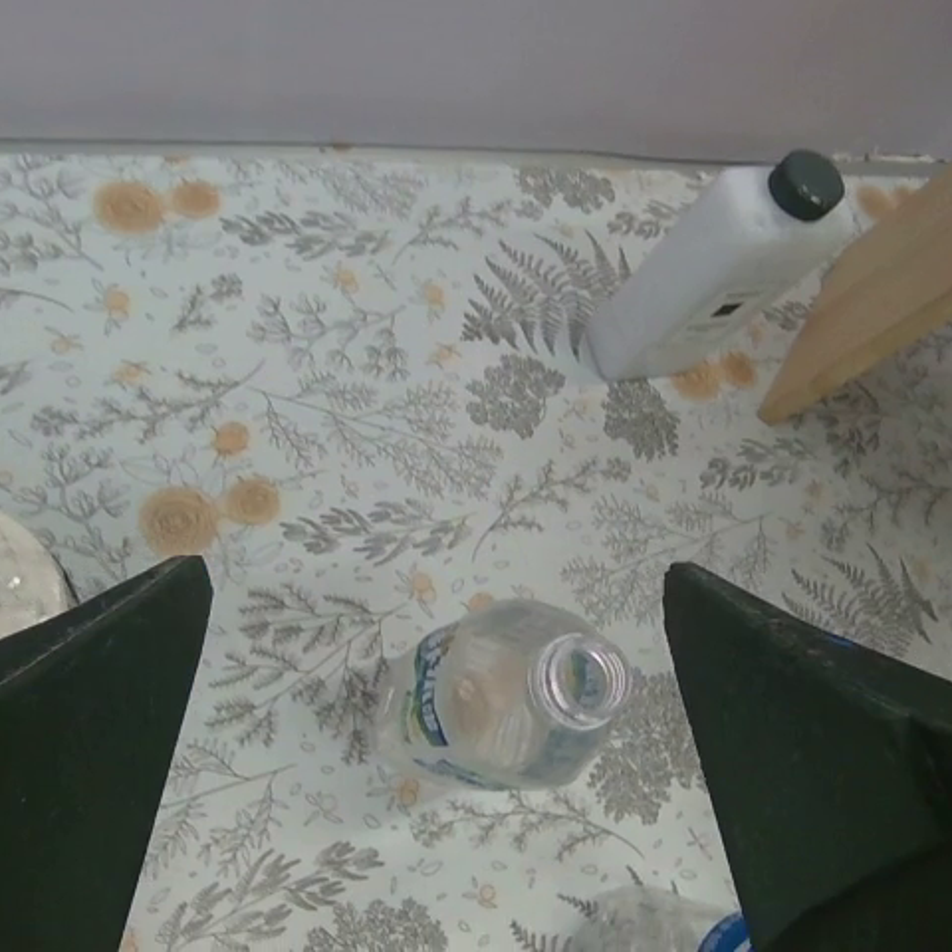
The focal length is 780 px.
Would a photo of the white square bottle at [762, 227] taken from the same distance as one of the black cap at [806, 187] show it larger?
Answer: Yes
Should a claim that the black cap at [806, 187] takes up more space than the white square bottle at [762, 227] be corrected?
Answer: Yes
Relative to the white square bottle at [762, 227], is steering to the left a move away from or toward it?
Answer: Away from
